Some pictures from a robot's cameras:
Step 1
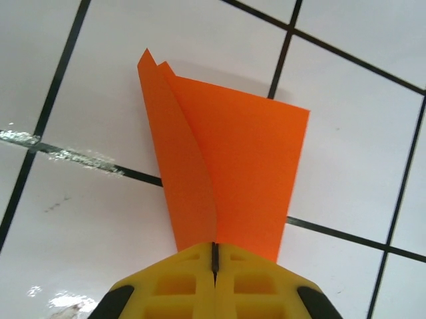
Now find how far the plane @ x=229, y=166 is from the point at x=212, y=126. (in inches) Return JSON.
{"estimate_in": 0.8}

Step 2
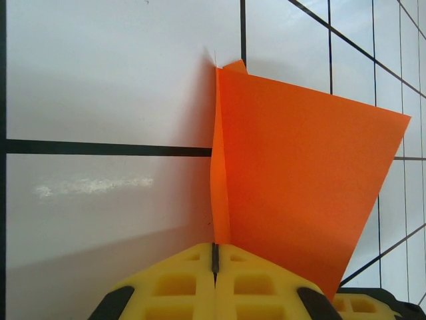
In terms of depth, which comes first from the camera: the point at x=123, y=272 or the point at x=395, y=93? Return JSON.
{"estimate": "point at x=123, y=272"}

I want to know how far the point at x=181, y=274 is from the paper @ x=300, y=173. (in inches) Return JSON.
{"estimate_in": 2.5}

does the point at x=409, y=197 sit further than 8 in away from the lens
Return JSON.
{"estimate": true}

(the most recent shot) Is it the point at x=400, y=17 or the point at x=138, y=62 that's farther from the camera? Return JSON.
{"estimate": "point at x=400, y=17"}

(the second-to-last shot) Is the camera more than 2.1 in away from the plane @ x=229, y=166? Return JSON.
{"estimate": true}

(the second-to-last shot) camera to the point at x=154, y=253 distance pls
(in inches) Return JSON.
{"estimate_in": 5.0}

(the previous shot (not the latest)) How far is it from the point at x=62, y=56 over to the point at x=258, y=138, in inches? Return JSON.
{"estimate_in": 3.9}

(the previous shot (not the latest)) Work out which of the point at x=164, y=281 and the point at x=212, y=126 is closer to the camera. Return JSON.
{"estimate": "point at x=164, y=281"}

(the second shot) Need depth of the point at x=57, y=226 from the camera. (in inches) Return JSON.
{"estimate_in": 3.1}

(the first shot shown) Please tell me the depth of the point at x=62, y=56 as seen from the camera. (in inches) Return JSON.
{"estimate_in": 4.6}

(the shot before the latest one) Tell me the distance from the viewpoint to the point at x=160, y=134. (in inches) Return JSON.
{"estimate_in": 4.9}

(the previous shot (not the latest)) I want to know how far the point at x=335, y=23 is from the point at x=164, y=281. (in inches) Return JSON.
{"estimate_in": 6.3}

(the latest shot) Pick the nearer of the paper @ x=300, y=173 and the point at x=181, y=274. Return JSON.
{"estimate": "point at x=181, y=274"}

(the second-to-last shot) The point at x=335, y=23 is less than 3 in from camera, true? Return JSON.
{"estimate": false}

